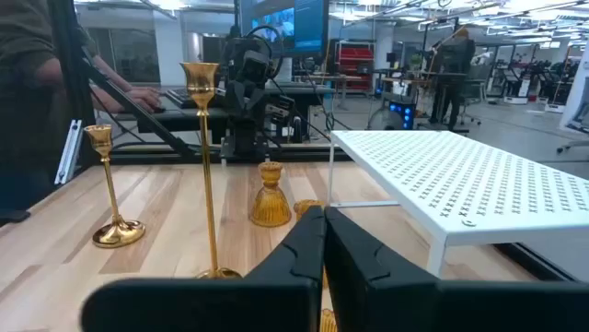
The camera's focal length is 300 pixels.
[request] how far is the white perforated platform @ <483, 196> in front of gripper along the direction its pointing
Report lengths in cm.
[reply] 14.3 cm ahead.
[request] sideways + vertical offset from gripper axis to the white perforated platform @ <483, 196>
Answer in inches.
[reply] You'd move 6.2 in right and 2.4 in down.
